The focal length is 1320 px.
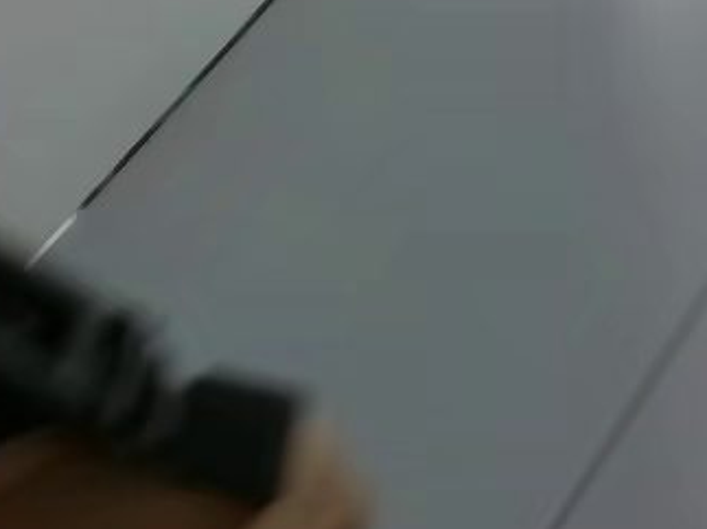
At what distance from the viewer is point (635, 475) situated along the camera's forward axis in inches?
22.51

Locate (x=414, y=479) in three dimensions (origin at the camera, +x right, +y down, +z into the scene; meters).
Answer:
(0.028, 0.099, 0.614)

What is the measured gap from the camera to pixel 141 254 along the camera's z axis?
2.593 feet

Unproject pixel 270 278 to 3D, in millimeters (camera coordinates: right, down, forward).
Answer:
(-46, 8, 735)

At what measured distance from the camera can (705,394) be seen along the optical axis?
582 millimetres

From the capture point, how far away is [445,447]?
61.9 cm

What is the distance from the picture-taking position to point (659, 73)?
72.0 centimetres

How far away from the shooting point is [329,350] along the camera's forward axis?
2.246 feet

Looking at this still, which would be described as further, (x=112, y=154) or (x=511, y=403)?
(x=112, y=154)

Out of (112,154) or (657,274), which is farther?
(112,154)

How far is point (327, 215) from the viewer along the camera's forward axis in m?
0.749

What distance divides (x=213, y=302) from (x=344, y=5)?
0.243 m

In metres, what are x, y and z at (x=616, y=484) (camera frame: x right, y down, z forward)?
(0.112, 0.094, 0.572)

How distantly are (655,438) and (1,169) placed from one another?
42.6 cm

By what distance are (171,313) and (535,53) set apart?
0.845 ft

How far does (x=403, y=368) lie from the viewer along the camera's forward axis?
65.9 centimetres

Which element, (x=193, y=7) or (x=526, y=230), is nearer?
(x=526, y=230)

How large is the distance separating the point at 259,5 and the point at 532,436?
16.42 inches

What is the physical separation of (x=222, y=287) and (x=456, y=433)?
0.186m

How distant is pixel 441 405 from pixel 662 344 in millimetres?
106

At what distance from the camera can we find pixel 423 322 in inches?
26.47
